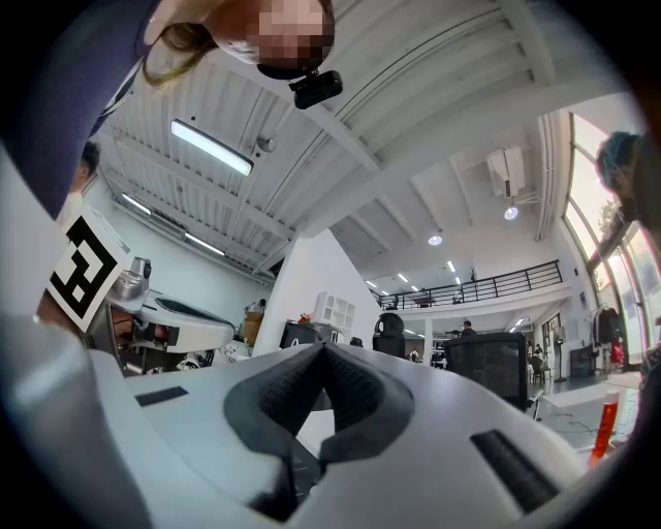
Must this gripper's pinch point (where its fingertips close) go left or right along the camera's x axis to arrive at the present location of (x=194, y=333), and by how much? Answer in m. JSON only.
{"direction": "left", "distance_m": 0.113}

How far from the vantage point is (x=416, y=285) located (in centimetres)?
606.4

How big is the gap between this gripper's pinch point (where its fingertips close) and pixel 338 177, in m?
1.942

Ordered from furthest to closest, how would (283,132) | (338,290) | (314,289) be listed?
(338,290), (314,289), (283,132)

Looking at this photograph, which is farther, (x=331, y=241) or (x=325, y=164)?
(x=331, y=241)

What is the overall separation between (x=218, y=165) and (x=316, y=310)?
10.168 feet

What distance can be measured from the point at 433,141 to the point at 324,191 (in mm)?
1338

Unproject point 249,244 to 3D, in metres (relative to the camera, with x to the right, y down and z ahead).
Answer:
(-1.920, -0.600, 3.581)

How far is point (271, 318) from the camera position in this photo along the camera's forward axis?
179.9 cm

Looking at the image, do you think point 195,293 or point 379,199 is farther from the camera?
point 379,199

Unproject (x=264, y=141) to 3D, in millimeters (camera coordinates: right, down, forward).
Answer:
(-565, -1153, 1121)

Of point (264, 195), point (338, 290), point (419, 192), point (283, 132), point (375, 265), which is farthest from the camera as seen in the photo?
point (375, 265)

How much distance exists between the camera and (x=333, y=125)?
1.052m

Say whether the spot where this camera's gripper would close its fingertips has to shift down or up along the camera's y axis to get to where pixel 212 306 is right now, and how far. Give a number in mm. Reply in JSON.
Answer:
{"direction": "down", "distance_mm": 946}

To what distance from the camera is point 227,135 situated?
1318mm

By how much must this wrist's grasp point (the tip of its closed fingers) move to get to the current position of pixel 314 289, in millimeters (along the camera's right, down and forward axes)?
(-269, 390, 3139)

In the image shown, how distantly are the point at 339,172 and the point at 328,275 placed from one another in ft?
7.652

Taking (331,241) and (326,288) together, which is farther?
(331,241)

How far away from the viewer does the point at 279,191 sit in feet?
6.612

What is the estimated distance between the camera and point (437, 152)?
93.8cm

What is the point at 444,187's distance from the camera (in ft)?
12.656

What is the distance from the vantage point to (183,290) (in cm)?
317.4

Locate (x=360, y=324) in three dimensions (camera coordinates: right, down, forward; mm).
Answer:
(858, 1448, 3849)

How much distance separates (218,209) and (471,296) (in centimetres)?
752.0

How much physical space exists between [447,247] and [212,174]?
7204 millimetres

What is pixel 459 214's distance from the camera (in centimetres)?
439.9

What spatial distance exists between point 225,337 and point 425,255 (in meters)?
6.947
